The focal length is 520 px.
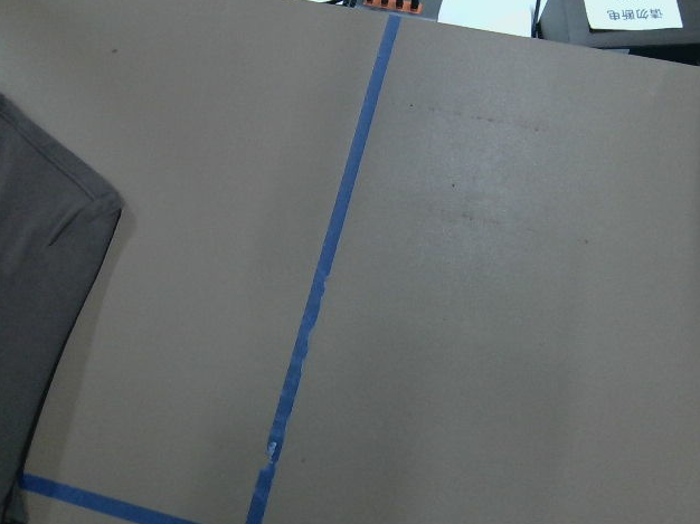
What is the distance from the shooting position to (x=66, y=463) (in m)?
0.34

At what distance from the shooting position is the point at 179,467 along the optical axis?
337 mm

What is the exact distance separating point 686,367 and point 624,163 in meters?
0.15

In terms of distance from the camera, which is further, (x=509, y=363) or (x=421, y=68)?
(x=421, y=68)

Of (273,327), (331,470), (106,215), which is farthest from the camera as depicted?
(106,215)

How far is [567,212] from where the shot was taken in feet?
1.21

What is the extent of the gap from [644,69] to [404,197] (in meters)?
0.21

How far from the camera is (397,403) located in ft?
1.12

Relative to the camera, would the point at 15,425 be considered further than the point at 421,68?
No

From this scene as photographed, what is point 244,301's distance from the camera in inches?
14.37

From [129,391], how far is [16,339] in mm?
92

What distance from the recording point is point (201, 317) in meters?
0.36

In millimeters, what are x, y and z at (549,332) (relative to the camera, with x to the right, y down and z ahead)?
(135, 48, 348)

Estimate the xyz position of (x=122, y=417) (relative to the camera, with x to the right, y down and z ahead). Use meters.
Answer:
(-0.153, 0.104, 0.348)

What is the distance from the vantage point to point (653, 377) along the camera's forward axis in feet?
1.11

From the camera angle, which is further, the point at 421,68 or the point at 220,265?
the point at 421,68

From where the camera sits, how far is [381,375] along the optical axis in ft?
1.14

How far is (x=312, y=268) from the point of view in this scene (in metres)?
0.37

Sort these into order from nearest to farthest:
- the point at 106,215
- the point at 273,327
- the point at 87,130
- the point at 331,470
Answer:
1. the point at 331,470
2. the point at 273,327
3. the point at 106,215
4. the point at 87,130

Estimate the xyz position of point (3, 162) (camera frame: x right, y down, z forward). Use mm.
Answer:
(-270, -78, 404)

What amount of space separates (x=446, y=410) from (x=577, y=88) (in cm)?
26.2

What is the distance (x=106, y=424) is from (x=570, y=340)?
0.32 m

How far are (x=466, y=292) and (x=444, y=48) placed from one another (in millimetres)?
198
